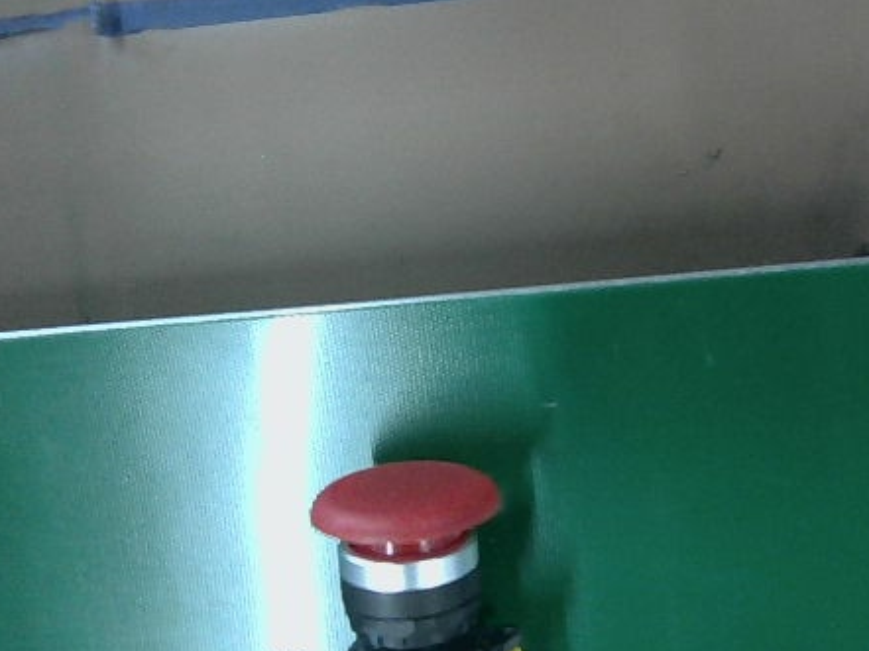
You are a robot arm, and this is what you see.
1. what length is the red button
Measure in cm. Leave out the unit.
3.8
2. What distance separates the red button from the camera (cm)? Leave out the unit.
18.4
